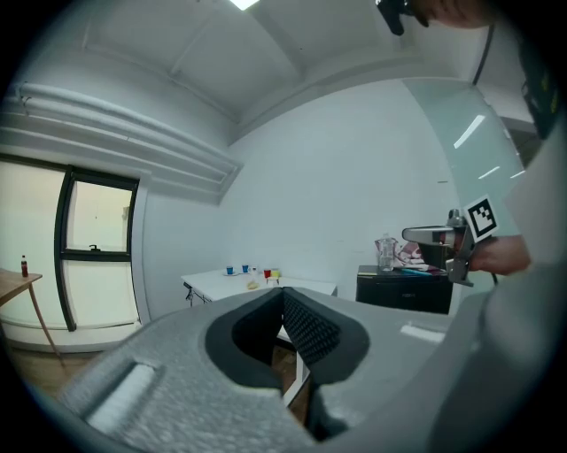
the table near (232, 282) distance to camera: 1.0 metres
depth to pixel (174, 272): 1.2 metres
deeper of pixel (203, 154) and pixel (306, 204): pixel (203, 154)
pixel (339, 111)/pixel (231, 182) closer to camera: pixel (339, 111)
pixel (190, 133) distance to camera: 1.4 metres
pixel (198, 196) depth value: 1.6 metres
